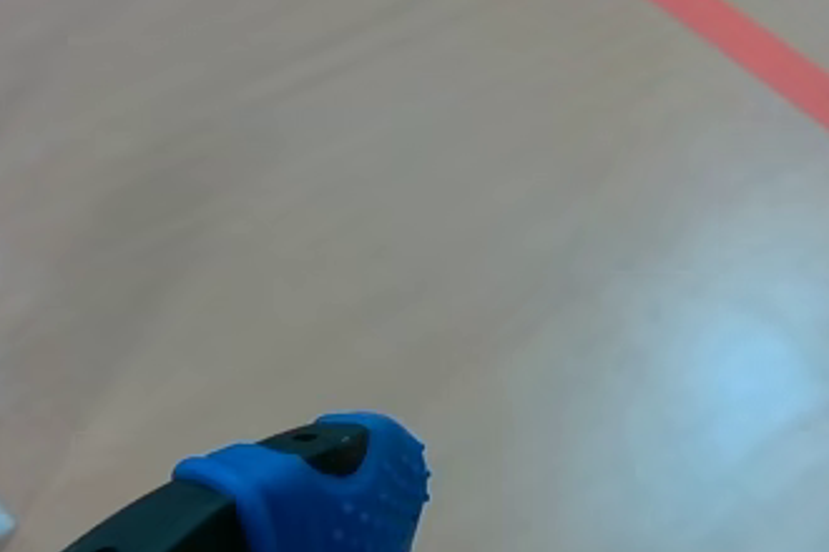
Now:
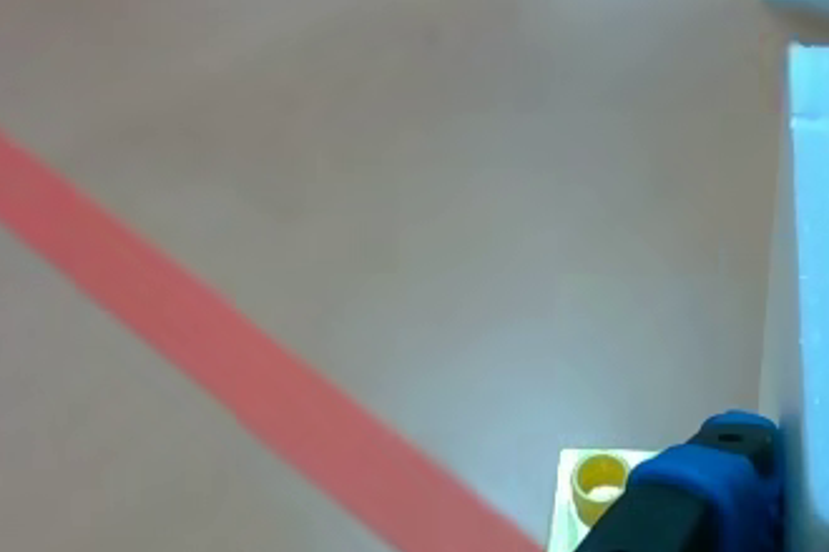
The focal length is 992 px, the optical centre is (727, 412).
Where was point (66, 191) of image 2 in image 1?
out of view
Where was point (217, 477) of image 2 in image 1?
[718, 82]
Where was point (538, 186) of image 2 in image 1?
out of view
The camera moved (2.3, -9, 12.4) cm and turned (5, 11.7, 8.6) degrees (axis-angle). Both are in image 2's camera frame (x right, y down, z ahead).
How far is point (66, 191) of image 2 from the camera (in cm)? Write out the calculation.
In image 1: out of view, so can't triangulate
Estimated depth ≈ 26.0 cm
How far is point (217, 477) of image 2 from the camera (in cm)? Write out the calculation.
In image 1: (718, 82)
Lens distortion: small
Without the rotation = (718, 82) rotated by (-5, -11.7, -8.6) degrees = (472, 188)
Parallax in y = 188 − 477 = -289 px
Pixels from centre = 188 − 412 = -224 px
Depth = (focal length × move down − pixels from centre × move ahead) / parallax = (992 × (-9) − (-224) × 12.4) / (-289) = (-8928 − (-2777.6)) / (-289) = -6150.4 / (-289) = 21.3 cm
